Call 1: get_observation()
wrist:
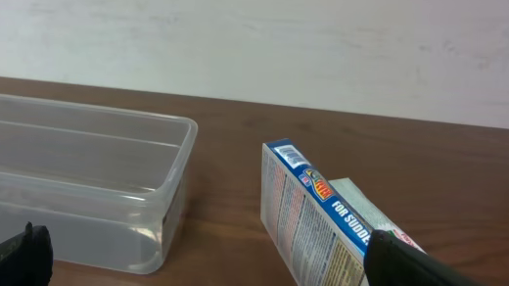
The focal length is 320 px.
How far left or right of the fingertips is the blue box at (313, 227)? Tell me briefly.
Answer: Probably 77 millimeters to the right.
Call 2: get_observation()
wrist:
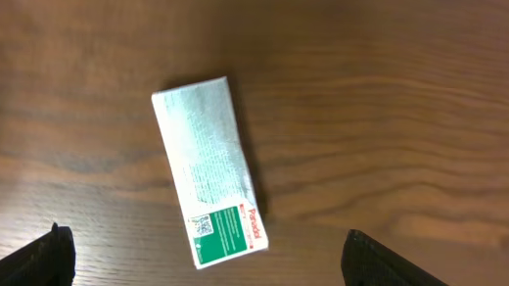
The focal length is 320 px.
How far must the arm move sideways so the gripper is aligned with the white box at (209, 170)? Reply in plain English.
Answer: Roughly 1 millimeter to the right for the white box at (209, 170).
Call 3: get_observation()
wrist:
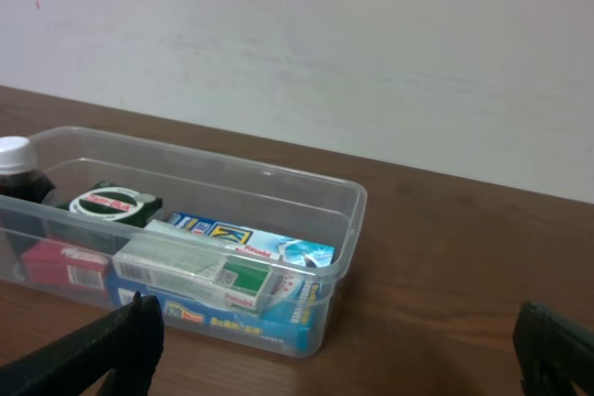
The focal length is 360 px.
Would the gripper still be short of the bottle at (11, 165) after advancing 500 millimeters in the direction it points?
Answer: no
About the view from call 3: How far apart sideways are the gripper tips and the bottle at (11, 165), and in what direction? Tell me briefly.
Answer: Should be 257 millimeters to the left.
